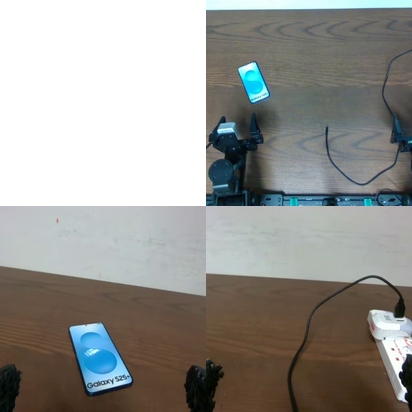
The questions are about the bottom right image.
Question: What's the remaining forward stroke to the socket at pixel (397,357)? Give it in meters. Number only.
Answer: 0.165

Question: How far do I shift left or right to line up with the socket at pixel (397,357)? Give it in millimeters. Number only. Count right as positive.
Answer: +148

